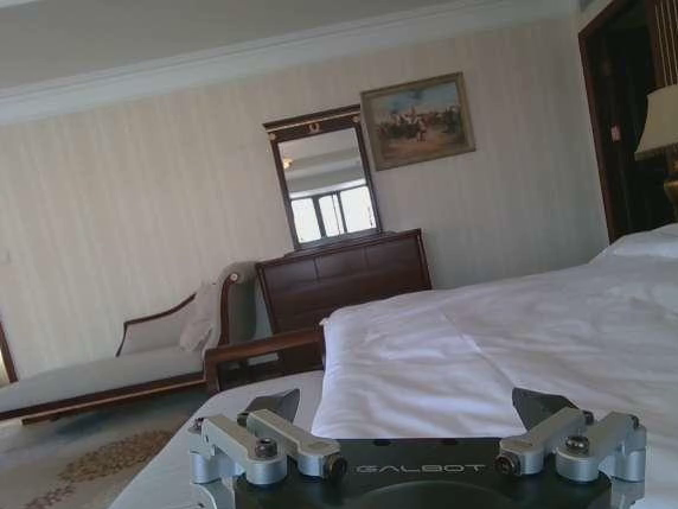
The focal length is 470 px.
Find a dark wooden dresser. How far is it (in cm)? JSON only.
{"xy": [306, 284], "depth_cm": 319.7}
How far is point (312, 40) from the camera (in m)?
3.53
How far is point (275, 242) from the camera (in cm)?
364.4
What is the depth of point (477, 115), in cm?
365.9
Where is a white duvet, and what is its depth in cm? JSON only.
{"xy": [646, 331], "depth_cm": 77.2}
